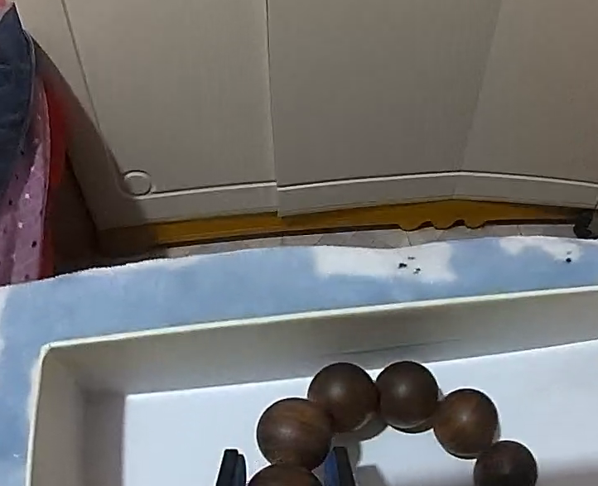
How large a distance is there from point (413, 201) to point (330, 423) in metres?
1.047

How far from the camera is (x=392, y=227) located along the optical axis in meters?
1.204

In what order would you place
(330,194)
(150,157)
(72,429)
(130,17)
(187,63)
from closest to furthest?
(72,429) → (130,17) → (187,63) → (150,157) → (330,194)

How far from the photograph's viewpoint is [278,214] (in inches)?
43.91

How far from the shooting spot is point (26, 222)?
0.629 metres

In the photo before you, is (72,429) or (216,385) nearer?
(72,429)

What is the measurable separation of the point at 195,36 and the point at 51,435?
0.788m

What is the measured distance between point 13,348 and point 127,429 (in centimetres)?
5.7

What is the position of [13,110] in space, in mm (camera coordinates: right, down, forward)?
(-416, -216, 662)

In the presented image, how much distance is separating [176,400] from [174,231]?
3.304 feet

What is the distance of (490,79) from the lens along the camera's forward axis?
90.0cm

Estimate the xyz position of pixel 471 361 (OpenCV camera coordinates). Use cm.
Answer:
(5.7, 3.7, 15.9)

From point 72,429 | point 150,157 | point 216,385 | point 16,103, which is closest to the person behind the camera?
point 72,429

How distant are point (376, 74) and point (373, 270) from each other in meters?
0.776

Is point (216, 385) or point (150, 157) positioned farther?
point (150, 157)

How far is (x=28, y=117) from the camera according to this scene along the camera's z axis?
685mm

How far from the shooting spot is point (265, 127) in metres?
0.947

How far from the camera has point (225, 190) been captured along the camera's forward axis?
3.446ft

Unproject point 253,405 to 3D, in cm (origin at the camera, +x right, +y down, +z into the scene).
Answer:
(-1.4, 4.9, 14.8)

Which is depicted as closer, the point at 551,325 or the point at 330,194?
the point at 551,325

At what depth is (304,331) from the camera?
134 millimetres

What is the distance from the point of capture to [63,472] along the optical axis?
4.54 inches

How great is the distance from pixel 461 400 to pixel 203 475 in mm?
78
